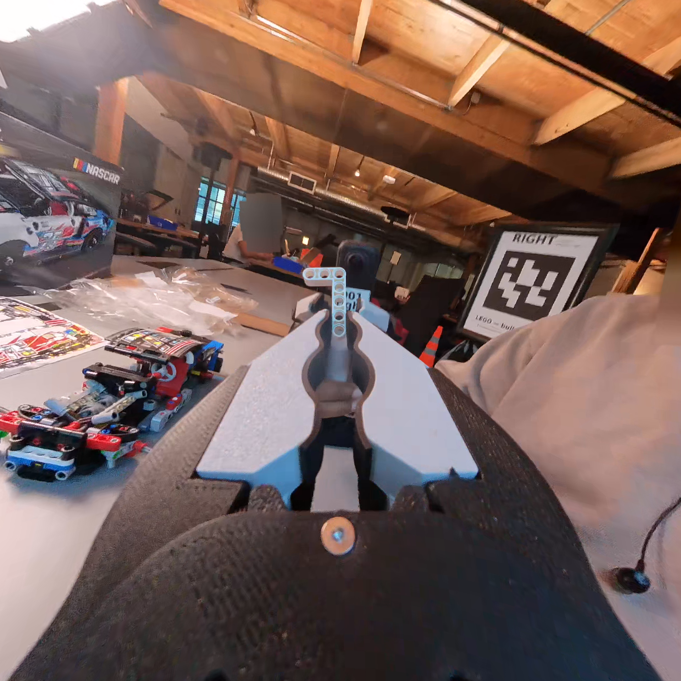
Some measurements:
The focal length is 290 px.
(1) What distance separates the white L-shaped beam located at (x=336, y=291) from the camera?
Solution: 0.15 m
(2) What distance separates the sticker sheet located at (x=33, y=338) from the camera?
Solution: 0.35 m
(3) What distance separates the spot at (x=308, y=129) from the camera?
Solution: 3.88 m
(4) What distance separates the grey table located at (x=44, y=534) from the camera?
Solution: 0.17 m
